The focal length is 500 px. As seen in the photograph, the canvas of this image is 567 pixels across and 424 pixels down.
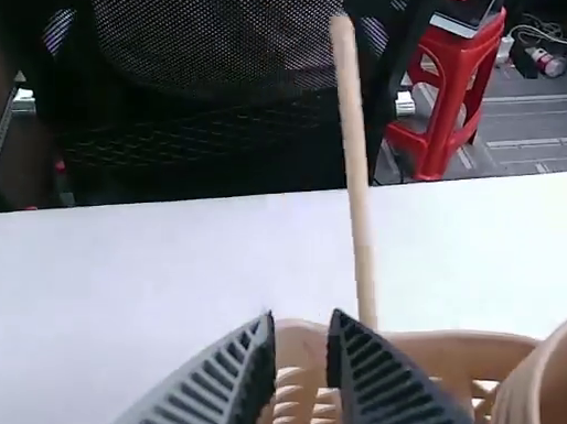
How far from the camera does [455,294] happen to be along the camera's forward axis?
1.082ft

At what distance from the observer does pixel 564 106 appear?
5.348ft

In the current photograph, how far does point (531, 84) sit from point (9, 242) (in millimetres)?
1774

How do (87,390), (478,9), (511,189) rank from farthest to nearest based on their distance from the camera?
(478,9) > (511,189) > (87,390)

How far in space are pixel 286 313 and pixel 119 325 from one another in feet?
0.350

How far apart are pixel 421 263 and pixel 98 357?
22.0 cm

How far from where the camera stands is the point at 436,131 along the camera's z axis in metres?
1.270

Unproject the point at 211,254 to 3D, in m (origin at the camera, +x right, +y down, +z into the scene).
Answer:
(-0.051, 0.031, 0.356)

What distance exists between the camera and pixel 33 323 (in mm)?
323

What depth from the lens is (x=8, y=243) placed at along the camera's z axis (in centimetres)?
36.4

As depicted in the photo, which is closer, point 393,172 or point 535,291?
point 535,291

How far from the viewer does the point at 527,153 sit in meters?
1.488

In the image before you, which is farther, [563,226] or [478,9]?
[478,9]

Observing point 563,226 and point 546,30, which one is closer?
point 563,226

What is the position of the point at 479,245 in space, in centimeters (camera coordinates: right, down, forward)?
(14.2, 2.4, 35.5)

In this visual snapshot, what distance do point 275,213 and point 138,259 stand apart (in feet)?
0.342

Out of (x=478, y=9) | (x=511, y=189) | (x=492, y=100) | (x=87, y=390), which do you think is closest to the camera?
(x=87, y=390)

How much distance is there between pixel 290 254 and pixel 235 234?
1.77 inches

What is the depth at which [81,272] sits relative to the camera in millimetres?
347

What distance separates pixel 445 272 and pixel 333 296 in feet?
0.264

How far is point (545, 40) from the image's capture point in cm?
186.9

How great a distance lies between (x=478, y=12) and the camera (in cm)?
108.6

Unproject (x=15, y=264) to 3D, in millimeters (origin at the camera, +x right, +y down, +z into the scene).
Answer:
(-185, 37, 353)
